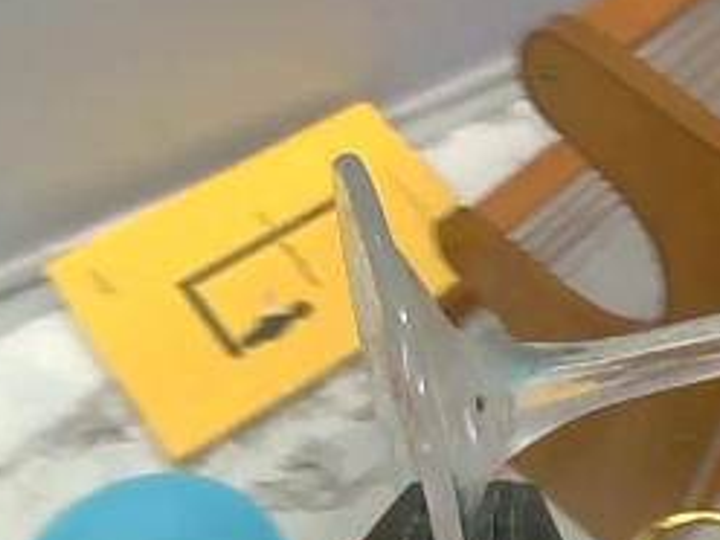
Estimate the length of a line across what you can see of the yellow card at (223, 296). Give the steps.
Physical size: about 21.7 cm
Endpoints: (107, 367), (433, 171)
Size in pixels = sqrt((433 - 107)^2 + (367 - 171)^2) = 380 px
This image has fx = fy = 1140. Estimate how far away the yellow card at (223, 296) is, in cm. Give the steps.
Depth = focal length * physical size / size in pixels = 1140 * 21.7 / 380 = 65.1 cm
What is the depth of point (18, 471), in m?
0.588
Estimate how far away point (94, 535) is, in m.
0.292
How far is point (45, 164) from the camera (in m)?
0.617
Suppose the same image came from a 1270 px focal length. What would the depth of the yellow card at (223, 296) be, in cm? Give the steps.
Depth = focal length * physical size / size in pixels = 1270 * 21.7 / 380 = 72.5 cm
